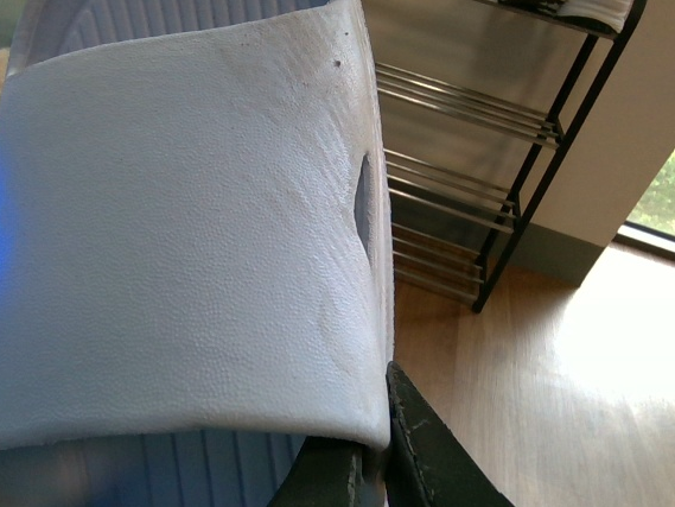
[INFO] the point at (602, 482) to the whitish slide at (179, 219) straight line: 80.9 centimeters
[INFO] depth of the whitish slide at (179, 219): 7.0 centimeters
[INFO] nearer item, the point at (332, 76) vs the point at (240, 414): the point at (240, 414)
